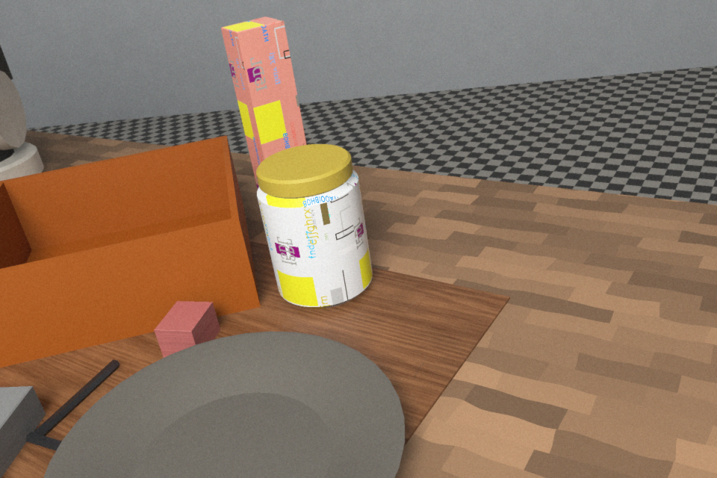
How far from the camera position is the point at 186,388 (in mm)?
473

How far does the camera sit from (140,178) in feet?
2.33

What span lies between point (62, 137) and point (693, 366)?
0.97 metres

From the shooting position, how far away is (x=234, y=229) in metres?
0.53

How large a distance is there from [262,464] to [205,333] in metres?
0.14

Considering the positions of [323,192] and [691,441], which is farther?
[323,192]

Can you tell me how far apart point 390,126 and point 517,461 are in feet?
8.48

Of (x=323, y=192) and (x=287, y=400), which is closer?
(x=287, y=400)

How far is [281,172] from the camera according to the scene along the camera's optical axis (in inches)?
20.28

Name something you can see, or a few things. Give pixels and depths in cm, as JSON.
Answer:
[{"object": "jar", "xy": [314, 225], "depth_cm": 51.2}, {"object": "block", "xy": [187, 326], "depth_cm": 50.9}]

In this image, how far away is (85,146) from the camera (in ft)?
3.36

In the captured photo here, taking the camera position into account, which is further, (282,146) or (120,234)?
(120,234)

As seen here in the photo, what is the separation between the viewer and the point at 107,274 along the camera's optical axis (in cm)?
52.7

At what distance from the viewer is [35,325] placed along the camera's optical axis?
1.750ft

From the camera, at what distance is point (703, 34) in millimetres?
2966

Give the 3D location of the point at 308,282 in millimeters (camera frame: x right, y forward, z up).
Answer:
(-40, 537, -34)

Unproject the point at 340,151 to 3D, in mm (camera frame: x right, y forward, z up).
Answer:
(-14, 538, 69)

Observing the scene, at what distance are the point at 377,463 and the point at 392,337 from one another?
0.450ft
